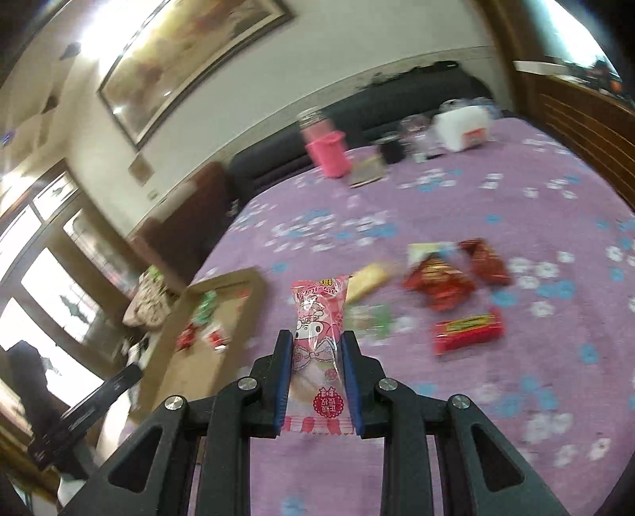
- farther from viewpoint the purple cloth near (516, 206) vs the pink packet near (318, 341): purple cloth
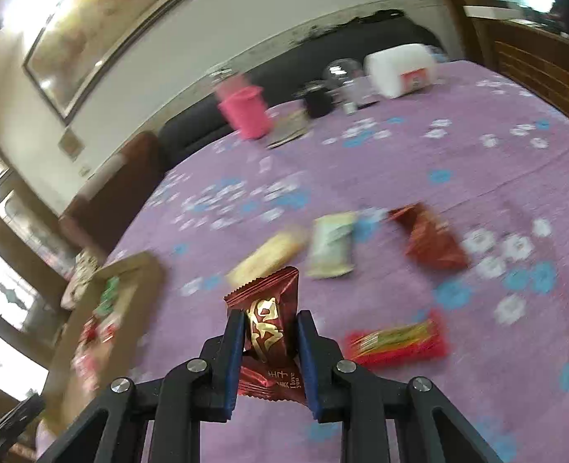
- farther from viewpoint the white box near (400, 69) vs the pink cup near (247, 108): pink cup
